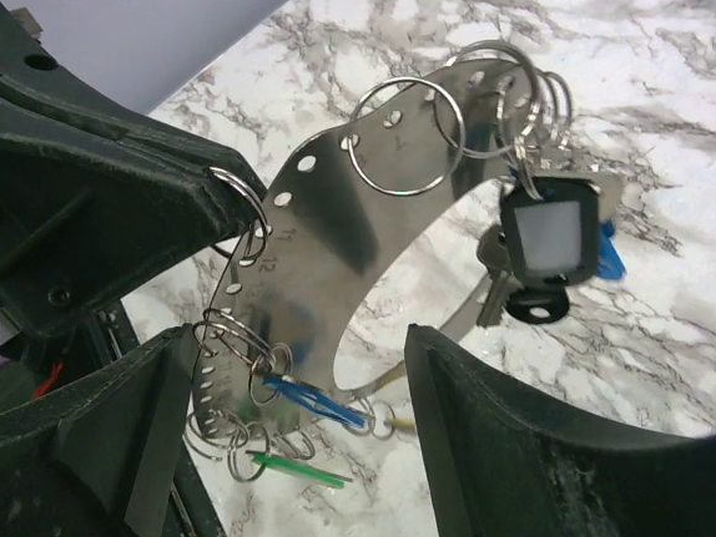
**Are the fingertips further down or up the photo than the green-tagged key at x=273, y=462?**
up

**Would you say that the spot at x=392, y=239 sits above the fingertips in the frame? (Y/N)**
Y

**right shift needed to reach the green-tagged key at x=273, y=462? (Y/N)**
N

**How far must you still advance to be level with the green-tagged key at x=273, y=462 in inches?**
2 inches

